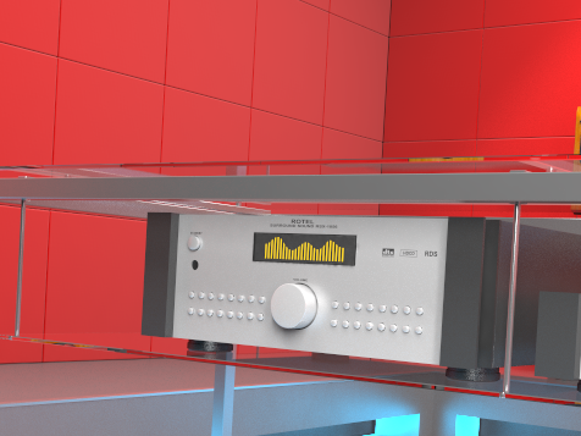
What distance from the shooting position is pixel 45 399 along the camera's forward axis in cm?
256

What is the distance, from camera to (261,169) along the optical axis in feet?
3.81

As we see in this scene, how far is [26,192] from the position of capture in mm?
1341

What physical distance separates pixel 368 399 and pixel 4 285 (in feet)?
4.12

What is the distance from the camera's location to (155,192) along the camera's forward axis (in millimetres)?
1211

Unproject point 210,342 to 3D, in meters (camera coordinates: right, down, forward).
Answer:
(-0.09, 0.15, 1.26)

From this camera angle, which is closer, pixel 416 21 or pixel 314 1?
pixel 314 1

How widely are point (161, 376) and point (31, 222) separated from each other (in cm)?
68

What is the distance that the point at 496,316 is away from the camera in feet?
3.36

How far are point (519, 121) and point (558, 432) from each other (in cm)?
149

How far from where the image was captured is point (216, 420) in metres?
1.82

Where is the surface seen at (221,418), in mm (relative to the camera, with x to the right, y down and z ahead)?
(-116, 337, 1809)

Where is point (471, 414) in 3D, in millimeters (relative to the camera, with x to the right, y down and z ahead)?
(671, 726, 3940)

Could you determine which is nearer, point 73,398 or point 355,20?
point 73,398

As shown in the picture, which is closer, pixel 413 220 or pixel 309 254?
pixel 413 220

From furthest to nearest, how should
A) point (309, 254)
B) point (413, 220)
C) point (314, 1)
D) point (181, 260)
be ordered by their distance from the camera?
1. point (314, 1)
2. point (181, 260)
3. point (309, 254)
4. point (413, 220)

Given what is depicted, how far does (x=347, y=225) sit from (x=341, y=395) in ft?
8.23

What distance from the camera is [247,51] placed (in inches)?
173

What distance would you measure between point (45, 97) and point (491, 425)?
203cm

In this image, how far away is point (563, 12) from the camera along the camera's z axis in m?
4.71

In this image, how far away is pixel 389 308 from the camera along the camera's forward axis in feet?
3.50

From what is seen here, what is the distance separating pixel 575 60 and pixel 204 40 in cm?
161

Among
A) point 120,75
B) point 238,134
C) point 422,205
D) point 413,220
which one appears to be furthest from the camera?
point 238,134
